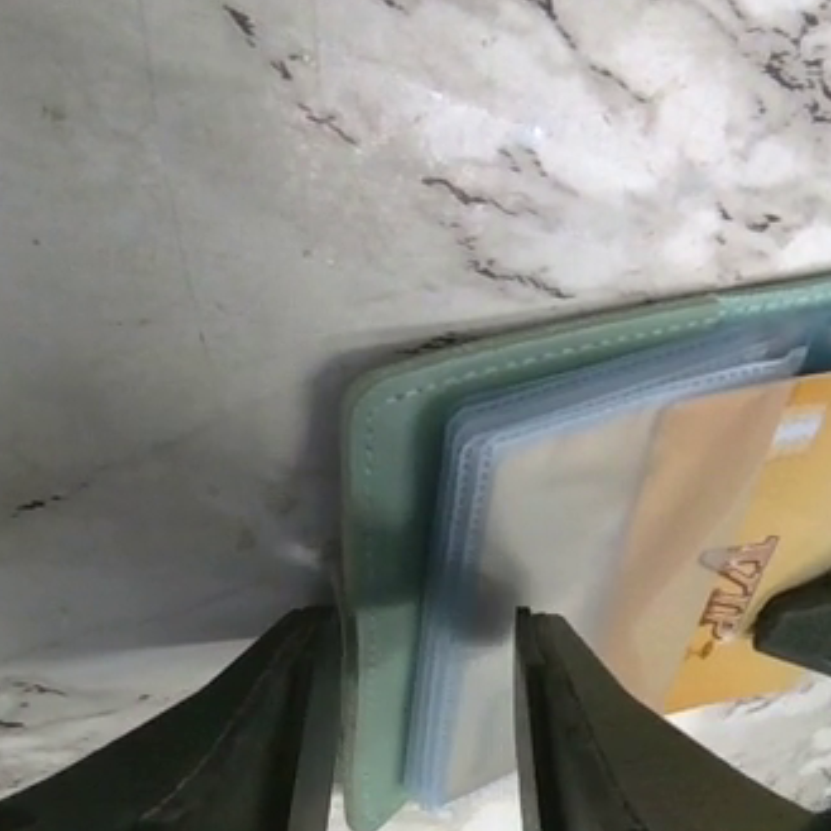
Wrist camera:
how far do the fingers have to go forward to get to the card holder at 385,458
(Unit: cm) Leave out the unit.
0.7
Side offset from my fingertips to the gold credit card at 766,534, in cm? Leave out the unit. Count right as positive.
5.8
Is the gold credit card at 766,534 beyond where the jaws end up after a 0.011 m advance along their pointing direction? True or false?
True
